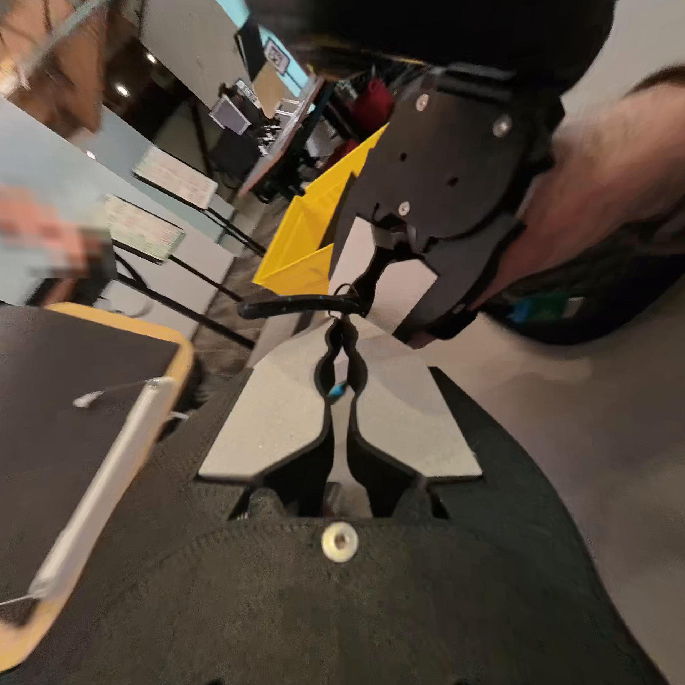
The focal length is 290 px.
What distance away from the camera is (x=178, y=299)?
13.672 feet

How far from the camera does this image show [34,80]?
168.49 inches

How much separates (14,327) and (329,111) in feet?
10.305

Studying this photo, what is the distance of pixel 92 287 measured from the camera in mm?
1309

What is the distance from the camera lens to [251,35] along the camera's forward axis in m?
1.872

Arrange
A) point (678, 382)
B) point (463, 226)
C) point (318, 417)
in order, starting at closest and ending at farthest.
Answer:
point (318, 417) → point (463, 226) → point (678, 382)

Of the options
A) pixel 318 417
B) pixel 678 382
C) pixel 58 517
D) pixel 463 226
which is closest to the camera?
pixel 318 417

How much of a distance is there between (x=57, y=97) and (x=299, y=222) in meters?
7.219

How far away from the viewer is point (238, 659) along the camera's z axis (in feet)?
0.124

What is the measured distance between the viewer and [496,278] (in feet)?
0.426

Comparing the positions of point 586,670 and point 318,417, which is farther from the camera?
point 318,417

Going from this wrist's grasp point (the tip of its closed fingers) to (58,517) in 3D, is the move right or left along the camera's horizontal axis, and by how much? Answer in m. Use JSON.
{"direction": "left", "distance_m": 0.283}

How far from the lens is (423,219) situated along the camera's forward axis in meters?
0.120

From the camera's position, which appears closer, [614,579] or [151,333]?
[614,579]

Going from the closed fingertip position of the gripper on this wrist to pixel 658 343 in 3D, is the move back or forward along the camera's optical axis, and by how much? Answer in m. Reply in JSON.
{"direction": "forward", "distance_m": 0.041}

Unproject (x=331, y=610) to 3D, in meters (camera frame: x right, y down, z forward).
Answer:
(-0.002, 0.039, 0.042)

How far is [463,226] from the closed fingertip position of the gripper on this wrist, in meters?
0.066

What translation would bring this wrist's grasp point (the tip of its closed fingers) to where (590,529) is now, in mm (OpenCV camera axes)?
(145, 119, 25)

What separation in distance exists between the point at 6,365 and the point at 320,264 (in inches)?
16.48

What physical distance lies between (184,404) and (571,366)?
1751mm

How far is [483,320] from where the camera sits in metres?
0.277

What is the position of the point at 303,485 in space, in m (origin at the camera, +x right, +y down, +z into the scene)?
(-0.010, 0.035, 0.071)

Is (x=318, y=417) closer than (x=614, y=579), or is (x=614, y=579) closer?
(x=318, y=417)

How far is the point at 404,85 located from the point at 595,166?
3.888m

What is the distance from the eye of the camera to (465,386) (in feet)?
0.854

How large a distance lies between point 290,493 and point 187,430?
3.1cm

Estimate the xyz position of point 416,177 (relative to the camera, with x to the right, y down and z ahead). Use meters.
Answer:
(0.032, -0.070, 0.123)
